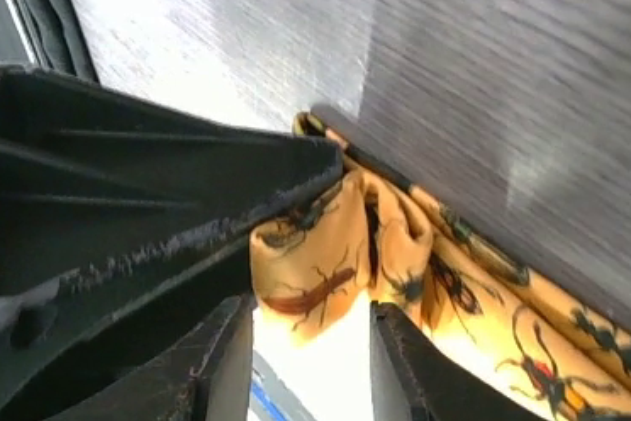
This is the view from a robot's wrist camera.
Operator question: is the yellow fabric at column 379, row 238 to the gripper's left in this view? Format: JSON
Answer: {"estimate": false}
